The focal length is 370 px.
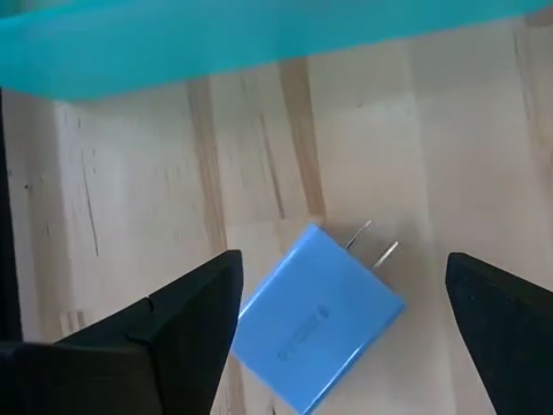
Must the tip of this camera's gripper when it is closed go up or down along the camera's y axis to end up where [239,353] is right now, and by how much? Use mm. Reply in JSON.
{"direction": "down", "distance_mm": 31}

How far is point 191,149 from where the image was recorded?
0.166 m

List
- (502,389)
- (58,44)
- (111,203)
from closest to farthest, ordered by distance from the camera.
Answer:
1. (502,389)
2. (58,44)
3. (111,203)

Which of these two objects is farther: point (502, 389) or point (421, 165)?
point (421, 165)

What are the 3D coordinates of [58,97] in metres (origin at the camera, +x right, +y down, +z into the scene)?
(-0.092, -0.047, 0.168)

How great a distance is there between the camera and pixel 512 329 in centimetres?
7.2

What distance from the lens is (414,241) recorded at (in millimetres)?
150

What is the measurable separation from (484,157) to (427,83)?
39mm

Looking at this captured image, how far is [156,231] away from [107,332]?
105mm

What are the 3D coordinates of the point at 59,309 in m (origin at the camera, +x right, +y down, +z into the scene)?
(-0.095, 0.045, 0.173)

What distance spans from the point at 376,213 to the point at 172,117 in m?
0.098

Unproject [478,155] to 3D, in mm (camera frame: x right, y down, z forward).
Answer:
(84, -22, 147)

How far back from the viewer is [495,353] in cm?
7.8

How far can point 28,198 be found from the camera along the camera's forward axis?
177 mm

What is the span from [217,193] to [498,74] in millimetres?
129

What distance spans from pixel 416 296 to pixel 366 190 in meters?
0.048

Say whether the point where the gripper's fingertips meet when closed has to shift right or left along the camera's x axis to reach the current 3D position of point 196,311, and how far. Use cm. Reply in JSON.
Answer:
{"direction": "left", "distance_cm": 3.6}

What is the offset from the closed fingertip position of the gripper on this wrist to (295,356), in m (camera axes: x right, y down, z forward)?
(-0.014, 0.031, 0.020)

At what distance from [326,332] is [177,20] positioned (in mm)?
112

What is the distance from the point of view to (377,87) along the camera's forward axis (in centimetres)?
15.5

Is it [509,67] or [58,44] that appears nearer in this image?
[58,44]

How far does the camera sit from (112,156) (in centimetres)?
17.2

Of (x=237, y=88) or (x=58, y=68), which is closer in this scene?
(x=58, y=68)

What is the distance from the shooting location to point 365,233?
0.502ft

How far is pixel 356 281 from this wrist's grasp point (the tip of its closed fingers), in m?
0.020

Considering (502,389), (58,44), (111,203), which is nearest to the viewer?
(502,389)

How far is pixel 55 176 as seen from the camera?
17.5 cm
